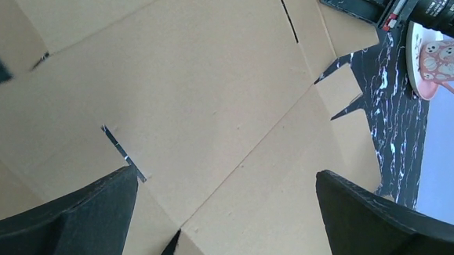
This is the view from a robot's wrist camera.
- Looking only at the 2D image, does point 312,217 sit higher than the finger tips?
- no
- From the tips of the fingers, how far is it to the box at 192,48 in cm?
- 17.0 centimeters
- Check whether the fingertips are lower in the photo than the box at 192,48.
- yes
